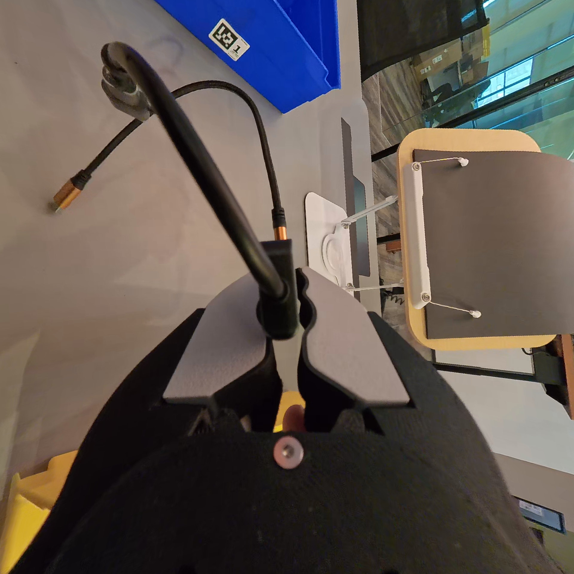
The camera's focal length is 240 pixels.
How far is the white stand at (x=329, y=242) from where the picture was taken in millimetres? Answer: About 475 millimeters from the camera.
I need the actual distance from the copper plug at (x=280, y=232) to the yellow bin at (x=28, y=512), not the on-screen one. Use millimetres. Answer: Roughly 197 millimeters.
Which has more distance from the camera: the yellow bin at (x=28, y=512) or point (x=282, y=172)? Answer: Point (x=282, y=172), it's more distant.
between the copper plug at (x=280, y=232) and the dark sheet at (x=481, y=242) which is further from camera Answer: That would be the dark sheet.
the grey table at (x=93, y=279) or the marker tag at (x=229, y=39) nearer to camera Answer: The grey table is the nearer one.
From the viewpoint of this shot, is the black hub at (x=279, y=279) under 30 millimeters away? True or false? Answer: False
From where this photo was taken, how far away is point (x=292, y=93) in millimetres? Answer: It's roughly 365 millimeters from the lens.
